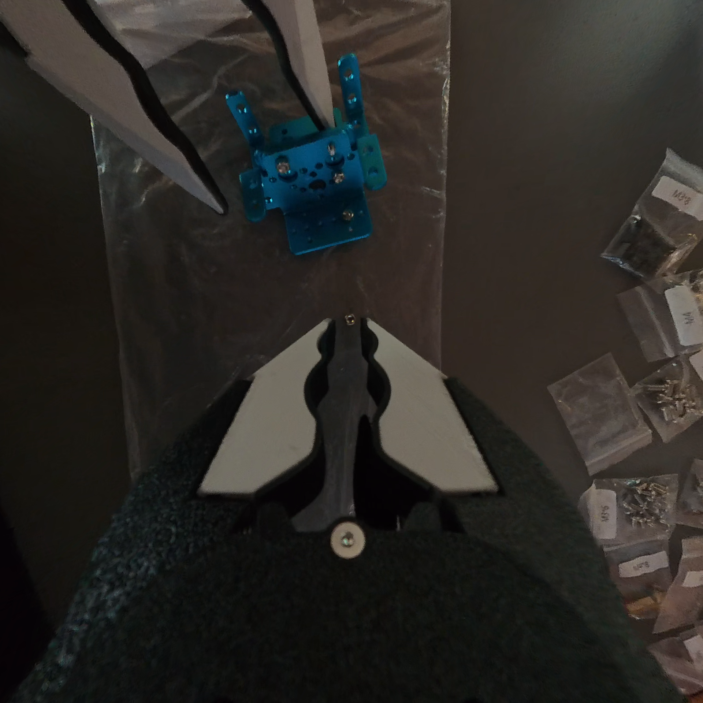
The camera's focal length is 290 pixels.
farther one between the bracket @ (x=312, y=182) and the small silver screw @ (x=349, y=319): small silver screw
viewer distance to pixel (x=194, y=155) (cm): 11.6
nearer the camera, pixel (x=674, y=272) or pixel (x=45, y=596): pixel (x=674, y=272)
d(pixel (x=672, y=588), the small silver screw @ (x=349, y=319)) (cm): 24.6
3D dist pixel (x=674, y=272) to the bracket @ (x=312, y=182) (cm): 19.3
